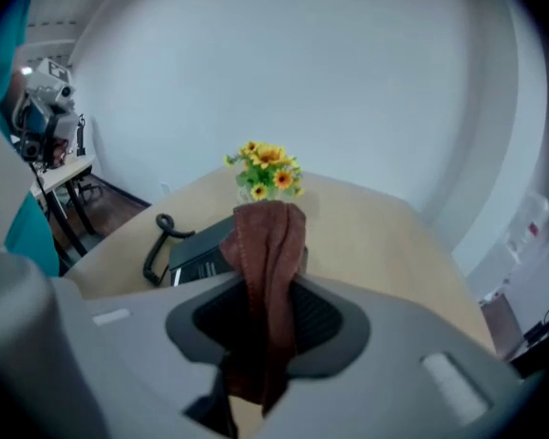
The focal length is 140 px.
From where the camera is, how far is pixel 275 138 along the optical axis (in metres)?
0.66

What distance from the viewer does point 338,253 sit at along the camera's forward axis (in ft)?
1.00

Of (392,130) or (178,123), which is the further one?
(178,123)

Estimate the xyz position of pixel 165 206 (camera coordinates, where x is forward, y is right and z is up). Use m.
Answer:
(0.327, -0.293, 0.030)

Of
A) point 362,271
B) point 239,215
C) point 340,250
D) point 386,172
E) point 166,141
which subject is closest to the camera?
point 239,215

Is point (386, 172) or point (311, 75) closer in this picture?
point (311, 75)

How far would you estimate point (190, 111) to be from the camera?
0.64 meters

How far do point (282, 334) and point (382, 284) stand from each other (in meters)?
0.26

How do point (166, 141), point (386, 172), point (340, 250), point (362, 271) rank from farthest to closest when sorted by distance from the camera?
point (166, 141) > point (386, 172) > point (340, 250) > point (362, 271)

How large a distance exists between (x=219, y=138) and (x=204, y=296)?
0.86m

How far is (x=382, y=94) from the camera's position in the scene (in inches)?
16.08

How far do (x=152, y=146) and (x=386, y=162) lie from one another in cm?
159.5

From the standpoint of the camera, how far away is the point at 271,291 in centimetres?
9.9

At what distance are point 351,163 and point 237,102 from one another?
25.94 inches

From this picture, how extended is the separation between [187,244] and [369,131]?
794 mm

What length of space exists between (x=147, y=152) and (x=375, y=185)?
168.1 cm

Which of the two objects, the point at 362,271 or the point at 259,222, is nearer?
the point at 259,222

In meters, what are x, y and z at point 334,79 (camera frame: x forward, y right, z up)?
(0.430, 0.271, 0.595)

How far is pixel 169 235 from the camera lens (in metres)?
0.24

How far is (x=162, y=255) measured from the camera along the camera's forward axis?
222mm

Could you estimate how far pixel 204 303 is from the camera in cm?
6.5

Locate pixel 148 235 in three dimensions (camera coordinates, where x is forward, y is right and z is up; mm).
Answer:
(247, -269, -39)

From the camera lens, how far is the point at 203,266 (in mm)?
179
